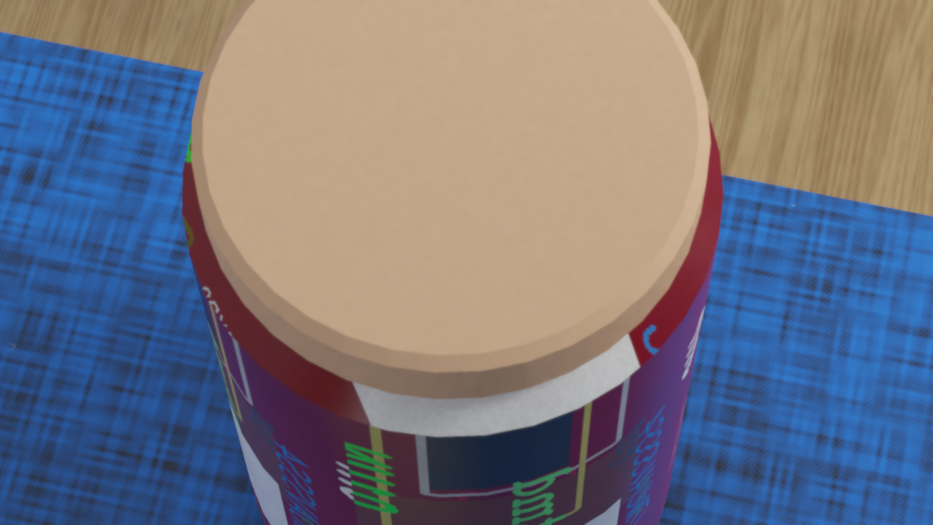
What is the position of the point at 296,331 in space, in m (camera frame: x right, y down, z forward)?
(-0.026, 0.010, 0.368)

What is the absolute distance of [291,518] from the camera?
454mm

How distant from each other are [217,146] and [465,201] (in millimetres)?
40

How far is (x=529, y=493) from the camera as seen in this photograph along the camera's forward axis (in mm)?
408

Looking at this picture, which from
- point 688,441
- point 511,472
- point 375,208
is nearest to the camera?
point 375,208

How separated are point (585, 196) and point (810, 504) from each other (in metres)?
0.16

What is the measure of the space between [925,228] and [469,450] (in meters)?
0.19

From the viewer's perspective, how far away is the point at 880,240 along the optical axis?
53.8 centimetres

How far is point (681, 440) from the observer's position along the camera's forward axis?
0.52m

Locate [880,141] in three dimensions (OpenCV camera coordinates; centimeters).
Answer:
(24.7, -7.3, 145.0)

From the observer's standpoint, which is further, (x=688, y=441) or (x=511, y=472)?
(x=688, y=441)

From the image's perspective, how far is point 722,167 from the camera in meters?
1.44

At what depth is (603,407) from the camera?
15.23 inches

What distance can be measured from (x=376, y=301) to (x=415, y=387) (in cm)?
1.5

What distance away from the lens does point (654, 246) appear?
0.37 metres

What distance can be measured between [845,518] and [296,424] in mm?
159

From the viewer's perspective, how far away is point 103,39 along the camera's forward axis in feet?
4.87

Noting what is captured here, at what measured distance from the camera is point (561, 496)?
1.366 feet

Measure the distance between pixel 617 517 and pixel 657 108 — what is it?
3.95 inches

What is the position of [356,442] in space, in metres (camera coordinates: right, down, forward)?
(-0.018, 0.029, 0.389)

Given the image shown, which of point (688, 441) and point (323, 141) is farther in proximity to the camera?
point (688, 441)

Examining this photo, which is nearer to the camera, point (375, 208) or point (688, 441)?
point (375, 208)

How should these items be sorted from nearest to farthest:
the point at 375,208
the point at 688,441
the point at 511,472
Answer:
the point at 375,208 → the point at 511,472 → the point at 688,441
